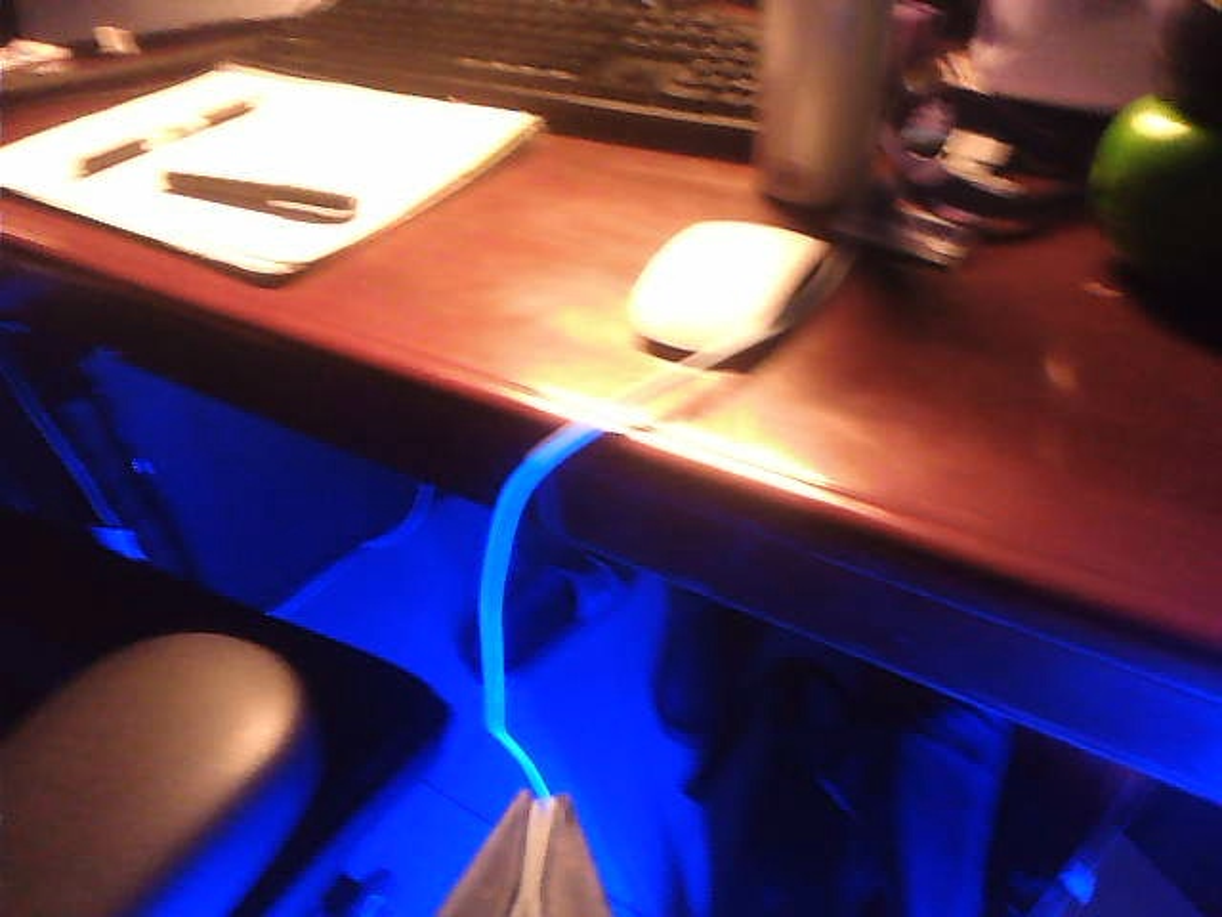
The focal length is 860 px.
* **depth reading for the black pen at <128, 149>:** 55 cm.
